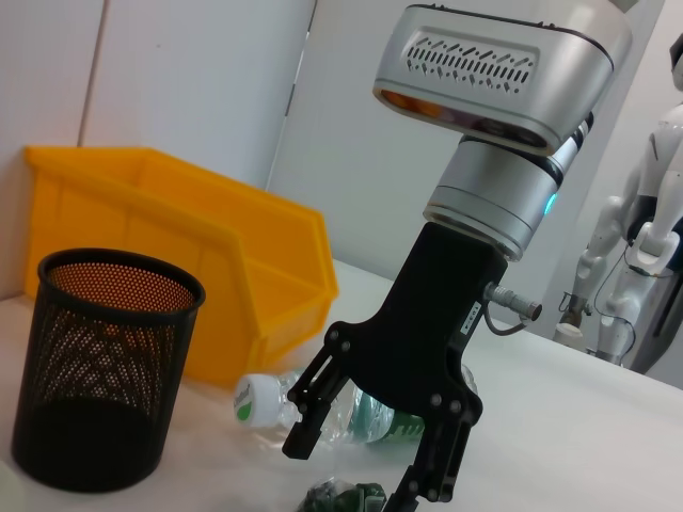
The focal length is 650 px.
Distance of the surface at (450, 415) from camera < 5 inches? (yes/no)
no
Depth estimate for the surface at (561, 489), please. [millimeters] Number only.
476
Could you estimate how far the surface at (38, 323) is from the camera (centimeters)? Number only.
31.6
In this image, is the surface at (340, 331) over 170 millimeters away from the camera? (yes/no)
yes
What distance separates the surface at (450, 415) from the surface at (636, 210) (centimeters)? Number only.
193.8
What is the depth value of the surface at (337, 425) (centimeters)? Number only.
43.0
